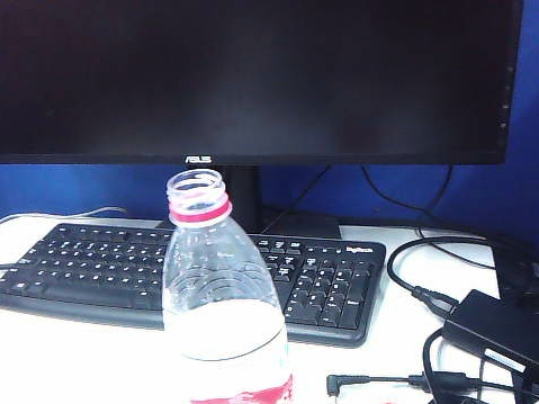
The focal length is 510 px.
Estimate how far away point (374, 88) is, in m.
0.47
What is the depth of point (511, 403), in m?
0.41
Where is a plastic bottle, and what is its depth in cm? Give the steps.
Pixel: (223, 312)
Opposite edges: (166, 327), (275, 297)
Apparent span = sqrt((275 - 166)**2 + (327 - 297)**2) = 113 px
Actual span ~ 6.6 cm
Distance from the camera = focal length * actual span / apparent span = 510 * 6.6 / 113 = 29.8 cm
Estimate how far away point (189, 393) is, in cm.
32.8
